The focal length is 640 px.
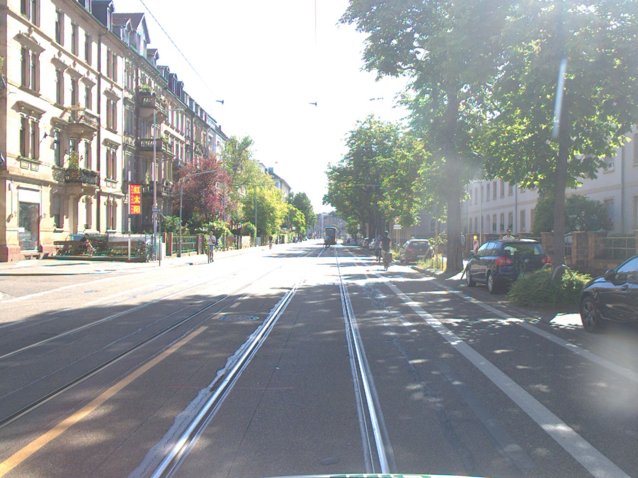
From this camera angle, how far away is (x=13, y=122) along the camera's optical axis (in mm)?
34093

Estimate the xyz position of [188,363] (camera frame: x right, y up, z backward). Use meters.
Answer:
(-1.53, -1.40, -7.65)

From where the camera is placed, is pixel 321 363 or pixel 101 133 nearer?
pixel 321 363

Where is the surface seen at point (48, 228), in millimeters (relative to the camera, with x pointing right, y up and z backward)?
(-15756, 564, -38220)

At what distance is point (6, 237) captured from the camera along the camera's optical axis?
33.5 meters

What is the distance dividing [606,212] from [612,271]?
82.9 feet

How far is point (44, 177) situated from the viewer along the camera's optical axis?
37835 mm

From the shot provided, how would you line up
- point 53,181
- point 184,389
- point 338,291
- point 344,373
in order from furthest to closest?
point 53,181, point 338,291, point 344,373, point 184,389

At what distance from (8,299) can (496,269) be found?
12.8 metres

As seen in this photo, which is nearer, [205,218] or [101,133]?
[101,133]

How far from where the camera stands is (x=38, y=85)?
37027mm

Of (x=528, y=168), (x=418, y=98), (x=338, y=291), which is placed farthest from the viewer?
(x=418, y=98)

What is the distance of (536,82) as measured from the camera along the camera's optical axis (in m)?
14.4

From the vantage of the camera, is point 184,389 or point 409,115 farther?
point 409,115

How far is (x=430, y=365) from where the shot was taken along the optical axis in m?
7.59

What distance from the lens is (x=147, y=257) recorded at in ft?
123

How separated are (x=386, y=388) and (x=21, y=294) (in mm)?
14402

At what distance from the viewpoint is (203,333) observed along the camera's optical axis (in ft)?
33.0

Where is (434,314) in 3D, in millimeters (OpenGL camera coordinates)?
(2312, -1446, -12871)

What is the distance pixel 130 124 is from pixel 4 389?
166 ft

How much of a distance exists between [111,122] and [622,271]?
1764 inches

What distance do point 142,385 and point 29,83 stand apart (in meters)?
34.6

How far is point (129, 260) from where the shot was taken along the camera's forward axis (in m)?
37.1
